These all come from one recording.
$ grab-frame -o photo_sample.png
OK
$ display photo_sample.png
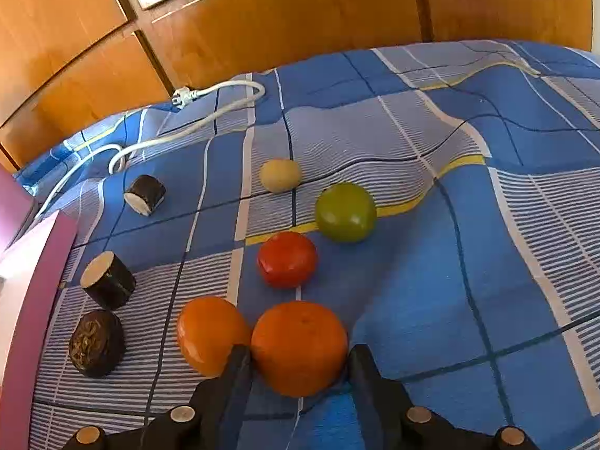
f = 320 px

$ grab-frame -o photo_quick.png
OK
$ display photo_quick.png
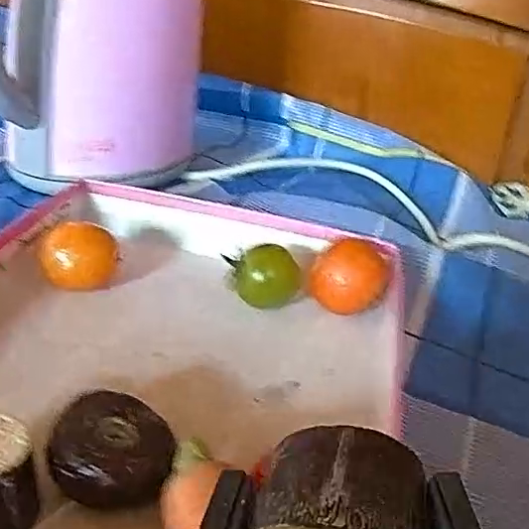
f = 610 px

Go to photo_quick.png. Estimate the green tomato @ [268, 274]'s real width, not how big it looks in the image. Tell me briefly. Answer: 3.5 centimetres wide.
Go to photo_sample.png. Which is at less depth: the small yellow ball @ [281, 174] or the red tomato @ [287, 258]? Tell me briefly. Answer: Pretty sure it's the red tomato.
